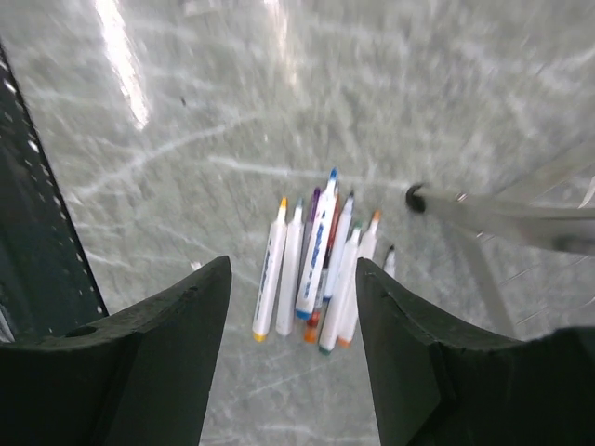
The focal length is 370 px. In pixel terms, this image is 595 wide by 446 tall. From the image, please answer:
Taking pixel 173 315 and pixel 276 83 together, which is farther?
pixel 276 83

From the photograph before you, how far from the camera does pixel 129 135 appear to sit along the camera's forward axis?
0.25m

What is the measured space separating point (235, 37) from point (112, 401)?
0.24m

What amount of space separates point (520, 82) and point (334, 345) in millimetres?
259

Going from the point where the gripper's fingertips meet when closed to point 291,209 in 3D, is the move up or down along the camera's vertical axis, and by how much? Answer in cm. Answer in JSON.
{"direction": "up", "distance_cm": 2.7}

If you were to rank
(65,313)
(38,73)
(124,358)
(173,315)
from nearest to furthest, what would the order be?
(124,358) → (173,315) → (38,73) → (65,313)

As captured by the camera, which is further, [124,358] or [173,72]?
[173,72]

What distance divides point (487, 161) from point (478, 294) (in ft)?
0.38

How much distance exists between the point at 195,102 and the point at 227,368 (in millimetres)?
205

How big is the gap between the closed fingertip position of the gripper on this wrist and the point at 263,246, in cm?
13.2

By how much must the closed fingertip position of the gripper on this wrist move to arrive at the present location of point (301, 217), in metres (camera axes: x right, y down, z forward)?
(0.003, -0.021, 0.130)

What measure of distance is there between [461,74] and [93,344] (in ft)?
0.98

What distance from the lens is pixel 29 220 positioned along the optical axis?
0.814 ft

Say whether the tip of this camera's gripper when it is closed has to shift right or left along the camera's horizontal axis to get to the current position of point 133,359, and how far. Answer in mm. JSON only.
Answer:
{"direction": "left", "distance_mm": 27}

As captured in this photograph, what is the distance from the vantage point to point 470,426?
2.09 inches

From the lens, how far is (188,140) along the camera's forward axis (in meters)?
0.26

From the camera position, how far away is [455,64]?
27.5 centimetres

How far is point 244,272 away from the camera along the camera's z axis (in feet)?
0.92

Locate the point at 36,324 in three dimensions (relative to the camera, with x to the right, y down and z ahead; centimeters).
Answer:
(-19.3, 7.5, 26.1)

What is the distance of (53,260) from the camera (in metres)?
0.26

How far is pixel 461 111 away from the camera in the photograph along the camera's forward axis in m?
0.28

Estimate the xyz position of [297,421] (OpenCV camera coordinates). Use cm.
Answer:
(-0.5, 17.2, 31.2)

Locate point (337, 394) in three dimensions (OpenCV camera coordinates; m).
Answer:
(0.029, 0.149, 0.313)

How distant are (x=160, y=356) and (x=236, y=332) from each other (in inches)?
8.55

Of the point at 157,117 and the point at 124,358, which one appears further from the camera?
the point at 157,117

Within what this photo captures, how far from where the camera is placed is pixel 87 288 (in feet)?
0.86

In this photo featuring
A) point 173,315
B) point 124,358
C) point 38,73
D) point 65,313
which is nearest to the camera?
point 124,358
